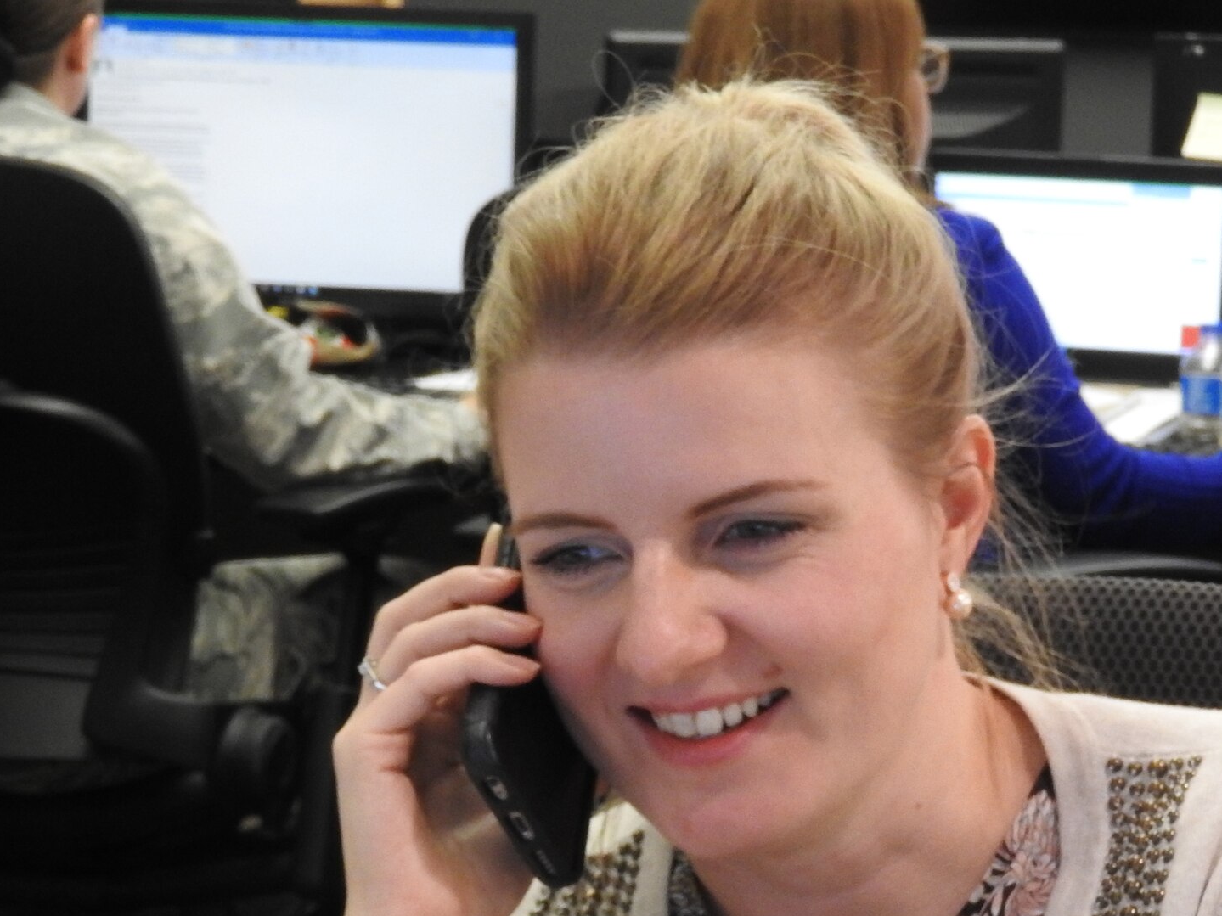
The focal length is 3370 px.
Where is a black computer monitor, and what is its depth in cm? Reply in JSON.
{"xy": [961, 109], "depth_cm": 439.3}
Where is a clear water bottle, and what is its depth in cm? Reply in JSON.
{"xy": [1202, 389], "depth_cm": 383.3}
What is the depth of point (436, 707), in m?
2.236
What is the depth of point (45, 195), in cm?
309.8
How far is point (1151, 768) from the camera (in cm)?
217.8
